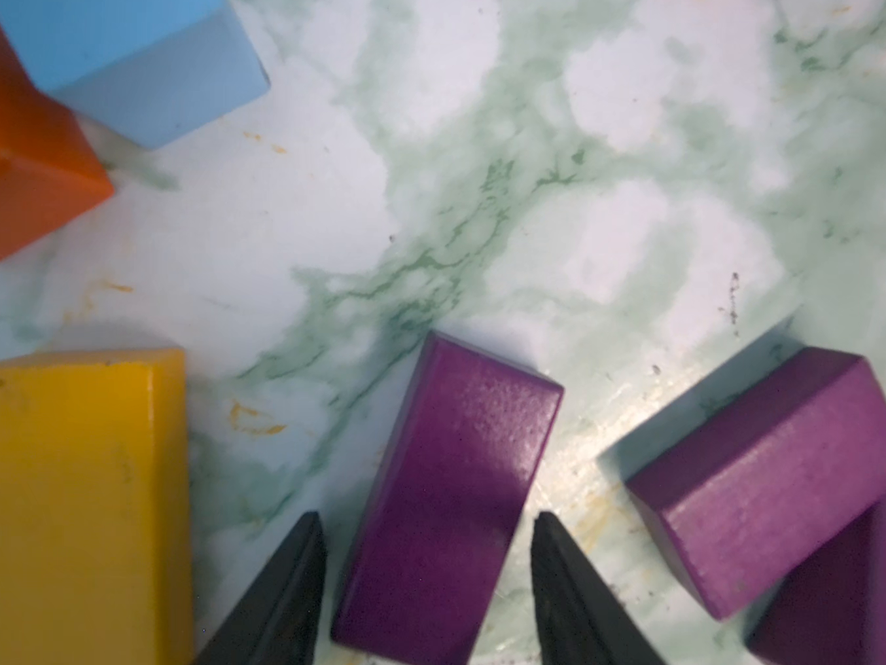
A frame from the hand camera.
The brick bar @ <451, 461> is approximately 3 cm in width.
